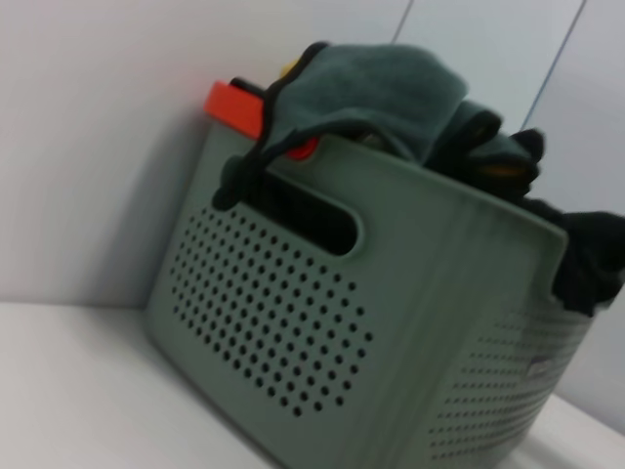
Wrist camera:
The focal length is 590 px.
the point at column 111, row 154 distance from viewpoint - 39.7 centimeters
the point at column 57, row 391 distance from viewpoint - 33.8 centimeters
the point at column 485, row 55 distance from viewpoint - 66.8 centimeters
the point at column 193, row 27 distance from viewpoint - 38.8 centimeters
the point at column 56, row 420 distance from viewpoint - 31.3 centimeters
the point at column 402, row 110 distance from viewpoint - 33.7 centimeters
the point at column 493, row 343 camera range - 34.3 centimeters
